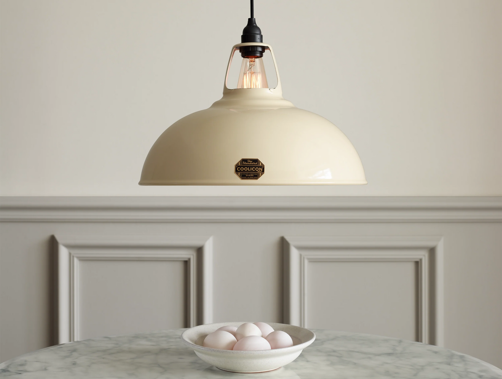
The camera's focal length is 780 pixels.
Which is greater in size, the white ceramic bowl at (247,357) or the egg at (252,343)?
white ceramic bowl
